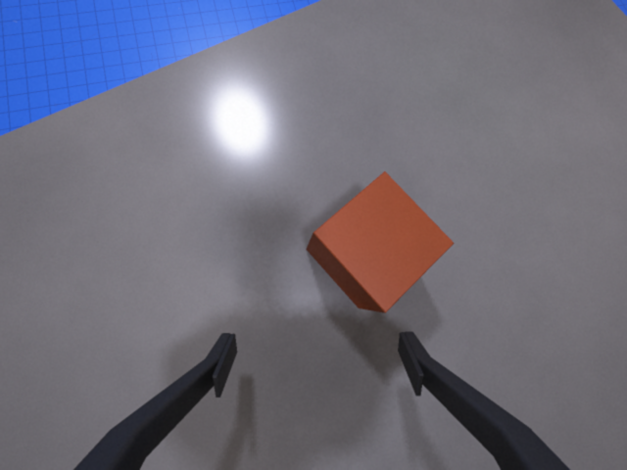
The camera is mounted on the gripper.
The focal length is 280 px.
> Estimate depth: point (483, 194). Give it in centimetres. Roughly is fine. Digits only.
19
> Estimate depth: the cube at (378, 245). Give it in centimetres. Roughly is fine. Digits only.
13
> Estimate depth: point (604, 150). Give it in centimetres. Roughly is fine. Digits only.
21
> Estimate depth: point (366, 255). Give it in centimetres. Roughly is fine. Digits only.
13
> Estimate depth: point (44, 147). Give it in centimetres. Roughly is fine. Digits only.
17
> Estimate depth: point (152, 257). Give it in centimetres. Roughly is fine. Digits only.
16
